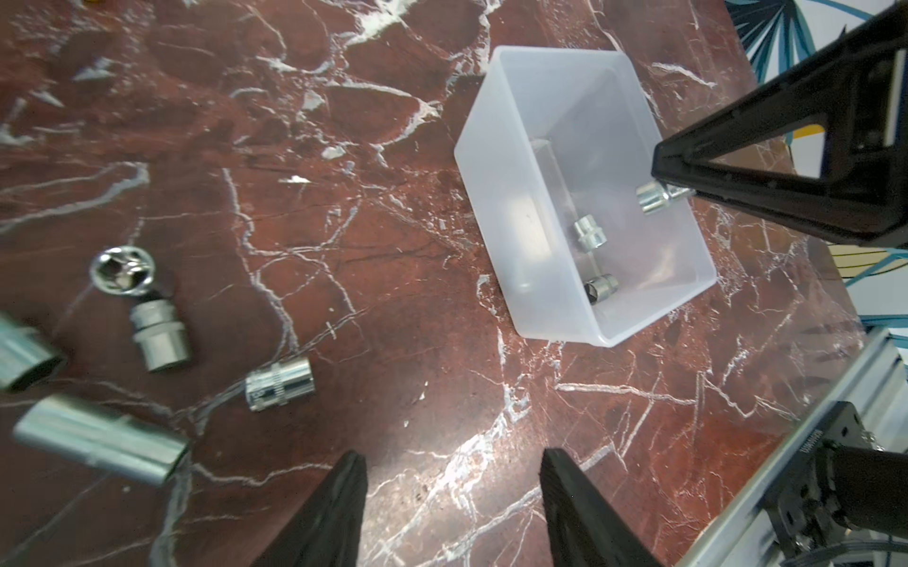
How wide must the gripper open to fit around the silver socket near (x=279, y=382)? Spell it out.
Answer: Seventeen millimetres
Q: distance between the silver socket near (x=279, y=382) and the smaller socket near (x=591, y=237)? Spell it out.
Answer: Two hundred fourteen millimetres
